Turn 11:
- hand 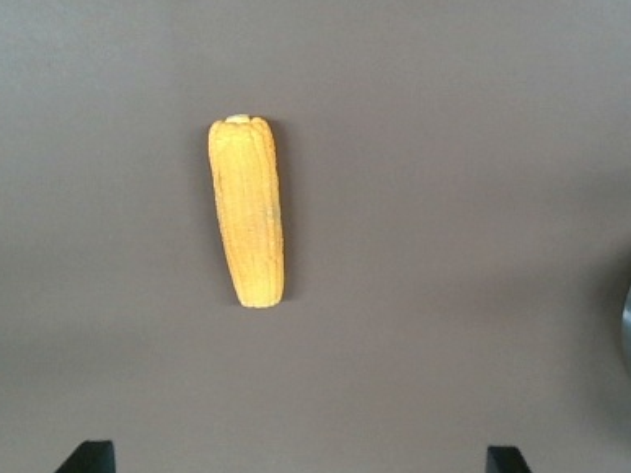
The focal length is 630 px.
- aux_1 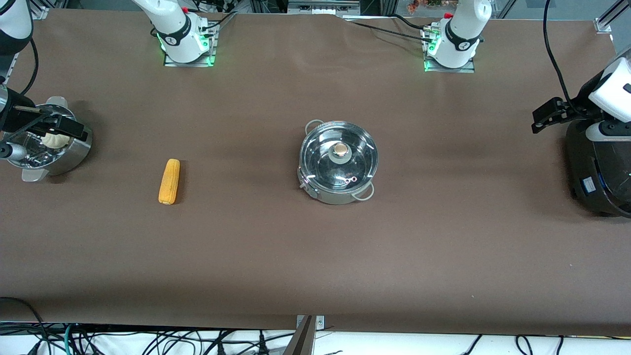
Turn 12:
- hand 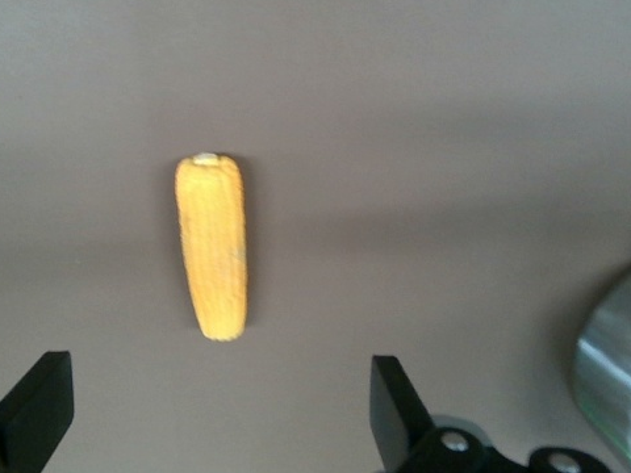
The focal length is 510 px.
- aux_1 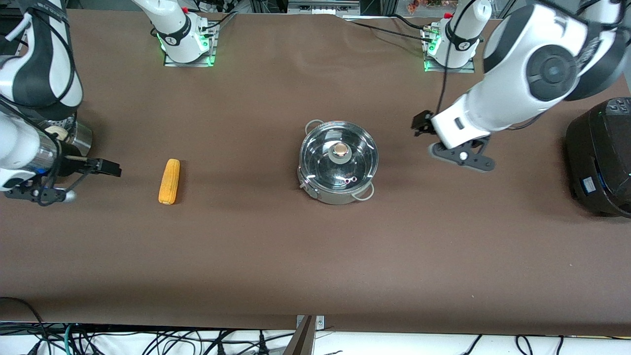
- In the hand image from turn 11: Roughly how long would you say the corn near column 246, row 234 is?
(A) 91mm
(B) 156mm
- (B) 156mm
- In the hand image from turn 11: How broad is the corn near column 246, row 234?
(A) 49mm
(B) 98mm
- (A) 49mm
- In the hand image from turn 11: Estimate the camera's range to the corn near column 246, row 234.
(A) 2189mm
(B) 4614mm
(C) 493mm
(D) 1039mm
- (C) 493mm
